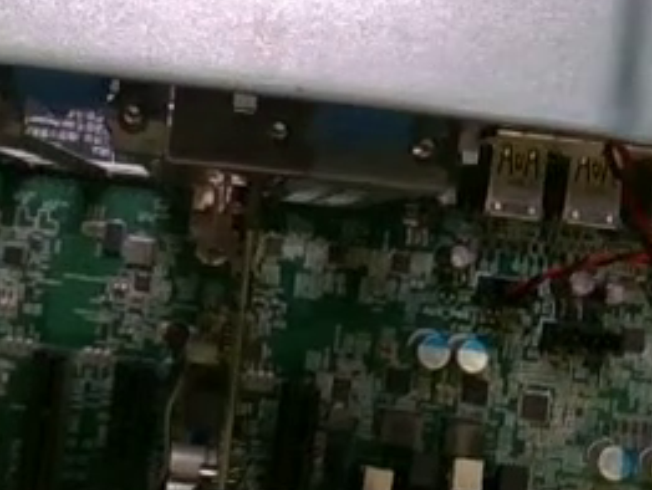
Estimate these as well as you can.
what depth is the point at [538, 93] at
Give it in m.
Depth: 0.099m.
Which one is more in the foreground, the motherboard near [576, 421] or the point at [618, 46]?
the point at [618, 46]
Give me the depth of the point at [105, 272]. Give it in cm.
That's 24.2cm.
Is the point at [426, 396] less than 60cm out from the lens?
yes
